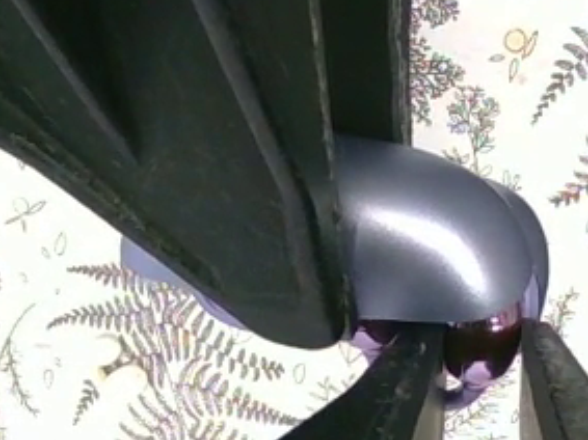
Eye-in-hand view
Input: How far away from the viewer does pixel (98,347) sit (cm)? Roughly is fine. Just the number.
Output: 38
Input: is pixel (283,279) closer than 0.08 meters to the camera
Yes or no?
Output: No.
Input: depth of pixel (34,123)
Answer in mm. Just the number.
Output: 115
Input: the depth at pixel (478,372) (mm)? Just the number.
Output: 136
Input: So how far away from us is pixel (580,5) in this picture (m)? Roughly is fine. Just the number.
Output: 0.28
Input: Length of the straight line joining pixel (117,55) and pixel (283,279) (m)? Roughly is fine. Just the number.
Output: 0.03
